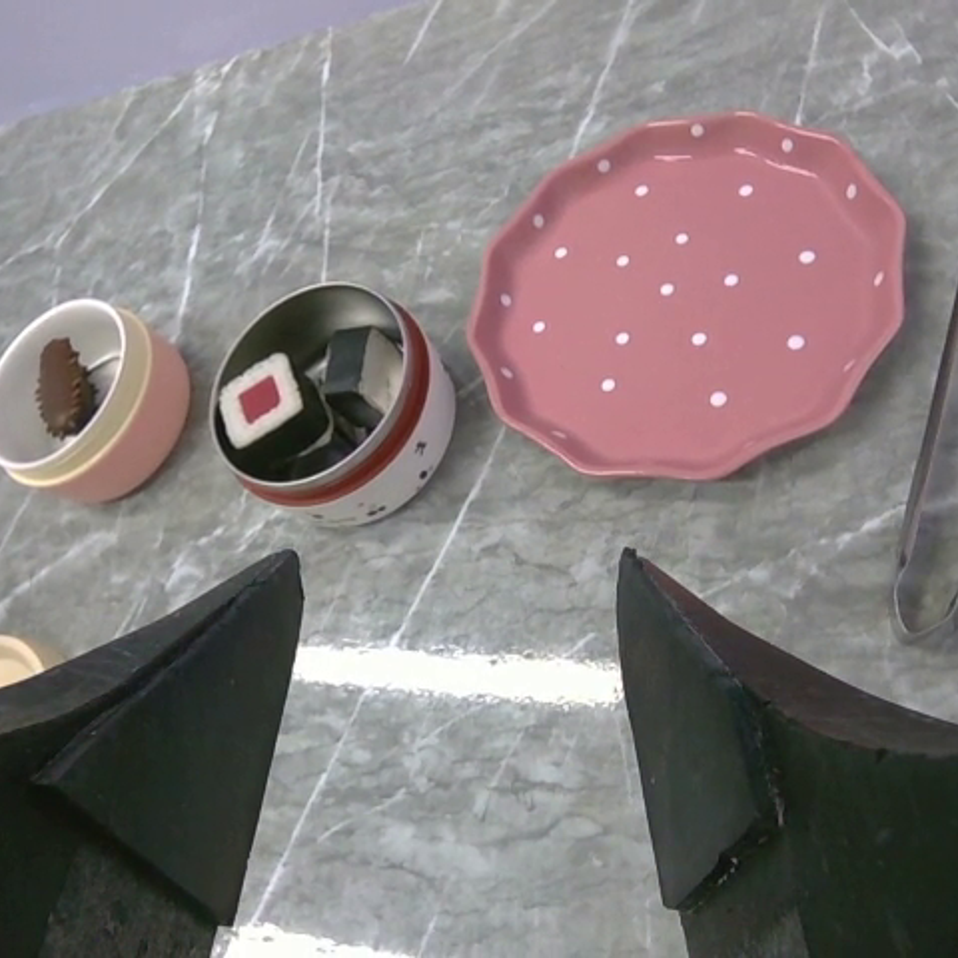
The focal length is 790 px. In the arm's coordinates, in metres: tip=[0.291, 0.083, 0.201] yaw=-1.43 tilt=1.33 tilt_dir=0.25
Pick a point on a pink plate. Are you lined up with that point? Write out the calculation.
Pink plate: at (691, 294)
Spot straight below the gripper: (660, 710)
Gap right in the image ≈ 0.032 m
Gap up in the image ≈ 0.185 m
Image right, in the arm's axes = (cos(yaw), sin(yaw)) = (cos(-1.43), sin(-1.43)) = (0.140, -0.990)
Image up, in the arm's axes = (-sin(yaw), cos(yaw)) = (0.990, 0.140)
Move = gap right · image right + gap up · image up = 0.032 · (0.140, -0.990) + 0.185 · (0.990, 0.140) = (0.188, -0.006) m
New position = tip + move = (0.291, 0.083) + (0.188, -0.006) = (0.479, 0.077) m
Length of the move = √(0.188² + (-0.006)²) = 0.188 m
Lined up (within 0.02 m)? 0.188 ≥ 0.02, so no
